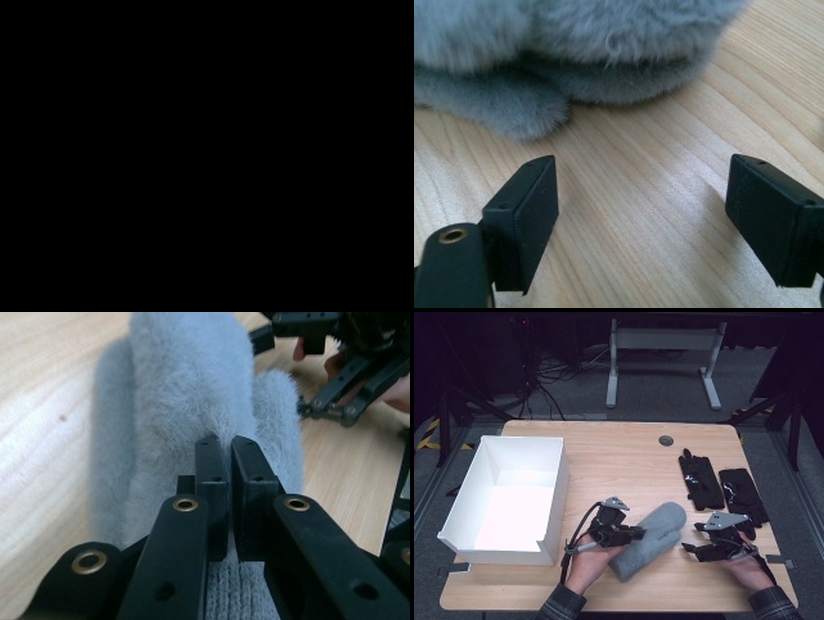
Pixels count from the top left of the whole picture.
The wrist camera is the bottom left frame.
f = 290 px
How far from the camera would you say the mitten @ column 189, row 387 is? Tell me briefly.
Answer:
The camera is 13.8 cm from the mitten @ column 189, row 387.
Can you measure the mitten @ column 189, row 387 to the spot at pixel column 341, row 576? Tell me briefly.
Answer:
10.8 cm or so.
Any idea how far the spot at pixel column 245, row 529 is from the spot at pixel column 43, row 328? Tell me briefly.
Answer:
About 19.7 cm.
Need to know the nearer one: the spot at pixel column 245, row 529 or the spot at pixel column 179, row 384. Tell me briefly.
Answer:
Looks like the spot at pixel column 245, row 529.
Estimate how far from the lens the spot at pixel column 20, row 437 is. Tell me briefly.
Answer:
Roughly 15.7 cm.
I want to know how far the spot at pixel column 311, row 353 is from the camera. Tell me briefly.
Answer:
It's 26.1 cm away.
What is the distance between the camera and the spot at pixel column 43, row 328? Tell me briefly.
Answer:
It's roughly 19.3 cm from the lens.
